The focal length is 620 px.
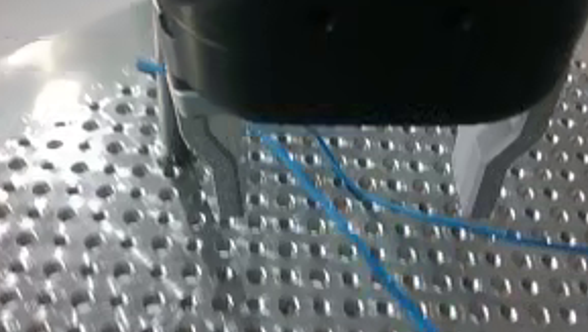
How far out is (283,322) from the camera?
0.26m

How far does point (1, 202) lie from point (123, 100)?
8.4cm

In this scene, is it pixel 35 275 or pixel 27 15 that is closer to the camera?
pixel 35 275

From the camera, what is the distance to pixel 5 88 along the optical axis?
0.33 meters

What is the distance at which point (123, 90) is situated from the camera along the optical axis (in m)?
0.34

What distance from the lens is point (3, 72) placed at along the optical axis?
1.115 ft

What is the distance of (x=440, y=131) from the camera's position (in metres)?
0.35

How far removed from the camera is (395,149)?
0.34 meters

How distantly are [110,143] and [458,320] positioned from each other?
18.9cm

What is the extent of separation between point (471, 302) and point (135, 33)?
0.24 m

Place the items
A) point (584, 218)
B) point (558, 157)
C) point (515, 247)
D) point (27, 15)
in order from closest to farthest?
point (515, 247) < point (584, 218) < point (558, 157) < point (27, 15)

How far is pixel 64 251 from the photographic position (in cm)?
27.2

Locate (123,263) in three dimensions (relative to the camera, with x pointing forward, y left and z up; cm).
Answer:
(27.1, 7.5, -4.3)

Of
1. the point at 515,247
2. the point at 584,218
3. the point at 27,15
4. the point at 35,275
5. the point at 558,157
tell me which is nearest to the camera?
the point at 35,275

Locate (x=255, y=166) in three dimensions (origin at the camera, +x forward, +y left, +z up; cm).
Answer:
(31.6, 2.0, 0.0)

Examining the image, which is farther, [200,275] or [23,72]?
[23,72]

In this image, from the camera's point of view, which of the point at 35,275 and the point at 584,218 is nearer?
the point at 35,275

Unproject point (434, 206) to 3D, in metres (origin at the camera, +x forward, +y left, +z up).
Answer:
(0.312, -0.071, -0.021)

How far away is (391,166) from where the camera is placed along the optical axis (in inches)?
12.98

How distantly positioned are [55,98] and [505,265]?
24.5 cm

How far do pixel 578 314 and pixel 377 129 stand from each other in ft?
0.45

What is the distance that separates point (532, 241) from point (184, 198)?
0.17 metres

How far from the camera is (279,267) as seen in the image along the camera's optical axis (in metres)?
0.28
